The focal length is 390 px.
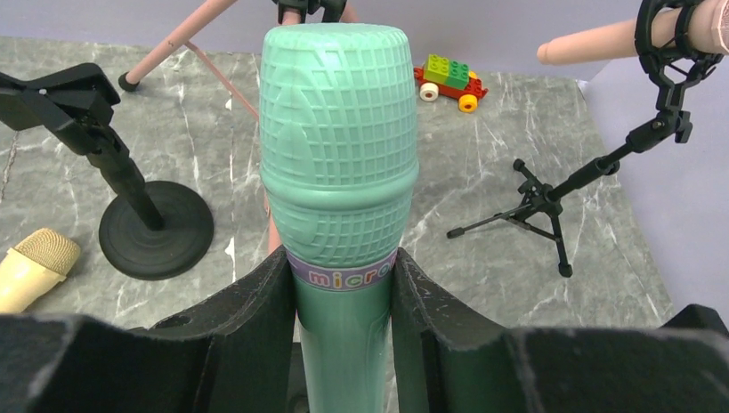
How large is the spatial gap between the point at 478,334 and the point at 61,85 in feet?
0.860

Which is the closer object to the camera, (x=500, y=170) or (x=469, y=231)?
(x=469, y=231)

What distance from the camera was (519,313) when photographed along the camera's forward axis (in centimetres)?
48.1

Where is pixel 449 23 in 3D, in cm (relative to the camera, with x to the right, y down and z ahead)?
(12.0, -25.8, 54.1)

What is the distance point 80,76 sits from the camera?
221 mm

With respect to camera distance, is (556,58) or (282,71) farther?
(556,58)

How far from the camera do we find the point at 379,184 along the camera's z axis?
9.8cm

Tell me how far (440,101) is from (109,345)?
0.599 meters

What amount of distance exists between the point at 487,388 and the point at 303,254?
0.249ft

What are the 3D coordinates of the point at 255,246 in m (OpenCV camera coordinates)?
(-0.122, 0.046, 0.432)

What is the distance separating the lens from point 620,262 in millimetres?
556

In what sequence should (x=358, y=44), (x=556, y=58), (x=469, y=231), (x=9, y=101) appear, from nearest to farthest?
1. (x=358, y=44)
2. (x=9, y=101)
3. (x=556, y=58)
4. (x=469, y=231)

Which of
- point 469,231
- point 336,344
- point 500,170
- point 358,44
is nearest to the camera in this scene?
point 358,44

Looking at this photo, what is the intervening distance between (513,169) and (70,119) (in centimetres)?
53.1

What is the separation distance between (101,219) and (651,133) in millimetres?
528

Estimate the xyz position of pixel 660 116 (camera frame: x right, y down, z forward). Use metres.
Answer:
(0.254, -0.077, 0.326)

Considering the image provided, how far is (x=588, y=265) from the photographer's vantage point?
53.9 cm

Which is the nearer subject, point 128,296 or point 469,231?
point 128,296

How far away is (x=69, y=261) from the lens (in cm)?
35.4

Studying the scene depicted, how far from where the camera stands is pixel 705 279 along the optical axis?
543 millimetres

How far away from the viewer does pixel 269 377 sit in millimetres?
91

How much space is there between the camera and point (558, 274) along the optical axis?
1.706 feet

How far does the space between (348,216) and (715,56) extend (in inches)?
14.98
